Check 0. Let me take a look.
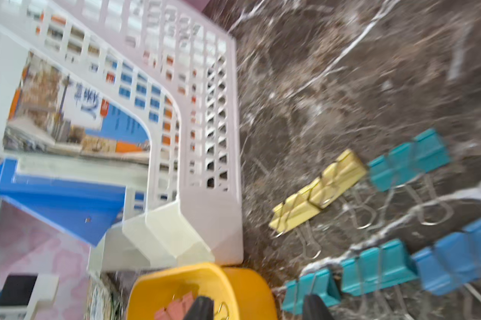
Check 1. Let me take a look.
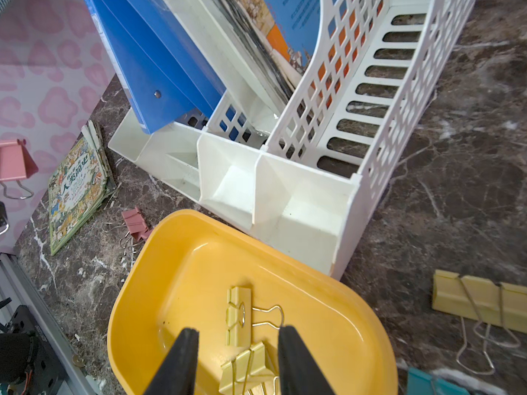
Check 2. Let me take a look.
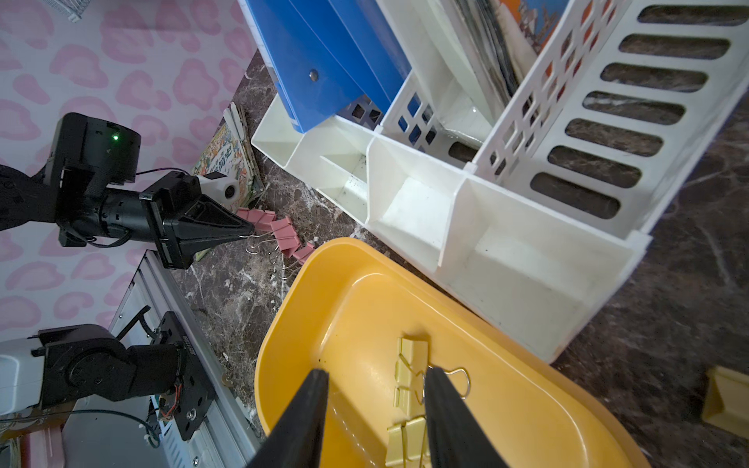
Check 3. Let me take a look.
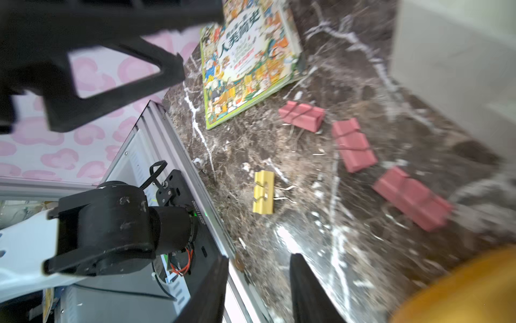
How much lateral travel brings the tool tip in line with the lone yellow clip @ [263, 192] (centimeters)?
My estimate is 0.8 centimeters right.
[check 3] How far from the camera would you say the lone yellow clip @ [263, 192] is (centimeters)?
Around 22.9 centimeters.
